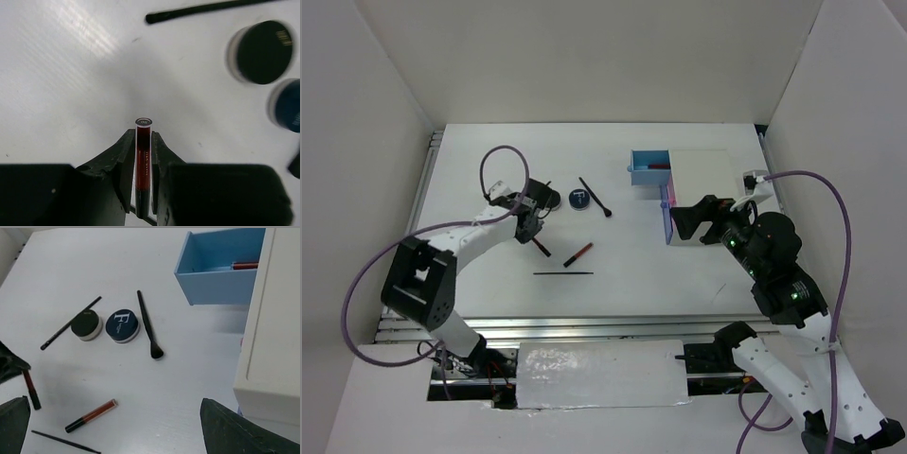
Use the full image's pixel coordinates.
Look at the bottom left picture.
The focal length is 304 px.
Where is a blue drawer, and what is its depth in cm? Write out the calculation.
Pixel: (222, 282)
Edges: (219, 230), (219, 304)
Size in the image = 304 - 230 = 74 px
True size ≈ 9.7 cm
Distance from the camera = focal length · true size / size in the image = 304 · 9.7 / 74 = 39.8 cm
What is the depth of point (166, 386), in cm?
49.9
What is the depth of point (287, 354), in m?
0.279
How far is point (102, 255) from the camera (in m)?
0.740
